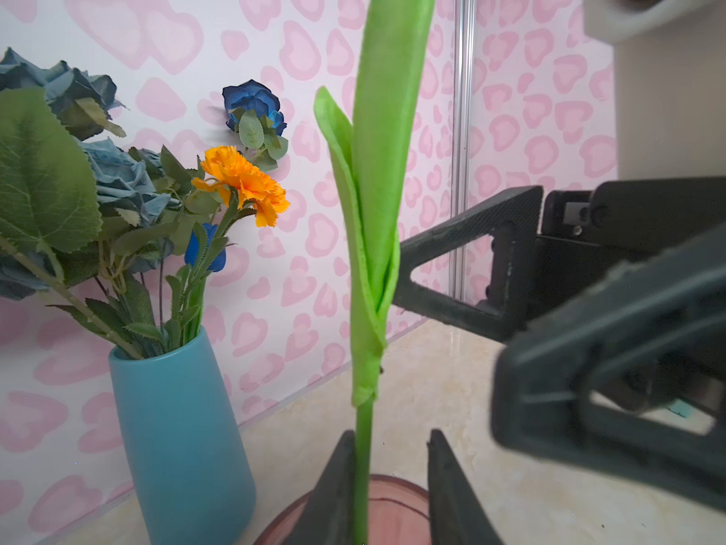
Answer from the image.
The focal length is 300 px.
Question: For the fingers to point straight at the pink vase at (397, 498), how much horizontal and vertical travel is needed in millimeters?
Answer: 5 mm to the right, then 67 mm down.

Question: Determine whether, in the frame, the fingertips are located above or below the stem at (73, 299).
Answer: Below.

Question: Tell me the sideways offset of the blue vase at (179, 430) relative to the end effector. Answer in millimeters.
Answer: 181 mm to the left.

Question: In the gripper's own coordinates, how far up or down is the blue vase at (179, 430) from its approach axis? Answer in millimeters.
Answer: 147 mm down.

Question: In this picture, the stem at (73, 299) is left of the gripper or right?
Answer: Left.

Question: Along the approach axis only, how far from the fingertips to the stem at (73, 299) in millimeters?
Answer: 110 mm.

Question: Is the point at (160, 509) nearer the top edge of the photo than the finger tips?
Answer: No.

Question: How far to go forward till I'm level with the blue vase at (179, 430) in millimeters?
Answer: 121 mm.

